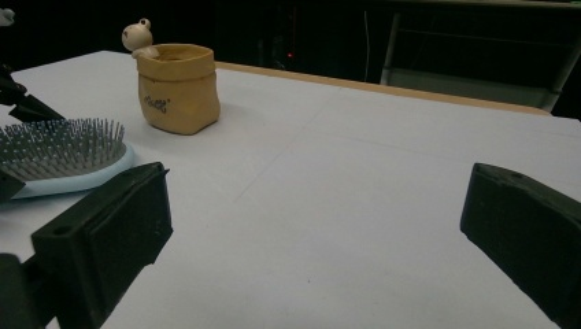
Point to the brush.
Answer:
(60, 155)

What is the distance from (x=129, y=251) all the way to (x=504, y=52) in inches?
72.23

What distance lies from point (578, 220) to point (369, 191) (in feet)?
0.595

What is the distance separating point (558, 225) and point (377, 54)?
1.733m

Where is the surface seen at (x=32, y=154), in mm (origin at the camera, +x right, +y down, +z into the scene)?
(-188, -8, 216)

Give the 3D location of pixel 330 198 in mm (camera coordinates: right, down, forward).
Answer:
(32, 26, 233)

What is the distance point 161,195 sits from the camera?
0.083 m

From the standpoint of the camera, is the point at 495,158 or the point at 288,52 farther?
the point at 288,52

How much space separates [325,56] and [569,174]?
1.622 m

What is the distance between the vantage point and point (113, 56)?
575 mm

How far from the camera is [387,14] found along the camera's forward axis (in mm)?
1523

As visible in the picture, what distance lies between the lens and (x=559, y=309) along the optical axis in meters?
0.065

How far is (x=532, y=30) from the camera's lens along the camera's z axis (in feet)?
4.479

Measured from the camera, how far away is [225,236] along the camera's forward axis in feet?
0.651

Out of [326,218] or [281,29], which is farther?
[281,29]

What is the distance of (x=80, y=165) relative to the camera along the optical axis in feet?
0.727

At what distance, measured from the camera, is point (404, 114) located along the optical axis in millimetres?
372

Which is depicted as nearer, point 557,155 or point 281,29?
point 557,155
